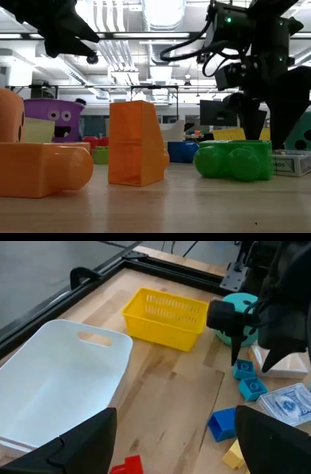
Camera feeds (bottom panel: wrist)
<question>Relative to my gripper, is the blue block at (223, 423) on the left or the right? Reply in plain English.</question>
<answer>In the photo, the blue block at (223, 423) is found to the right of the gripper.</answer>
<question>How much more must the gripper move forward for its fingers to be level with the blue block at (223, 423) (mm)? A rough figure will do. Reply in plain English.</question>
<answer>In the gripper's forward direction, the gap from the tips to the blue block at (223, 423) measures 184 mm.</answer>
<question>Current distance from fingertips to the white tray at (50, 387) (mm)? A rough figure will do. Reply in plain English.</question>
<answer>The gap between the jaw tips and the white tray at (50, 387) is about 314 mm.</answer>
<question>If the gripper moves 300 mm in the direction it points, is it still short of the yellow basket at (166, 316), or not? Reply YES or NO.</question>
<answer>YES</answer>
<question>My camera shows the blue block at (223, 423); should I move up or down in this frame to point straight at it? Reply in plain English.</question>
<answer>In image space, the end effector points at the blue block at (223, 423) after moving down.</answer>
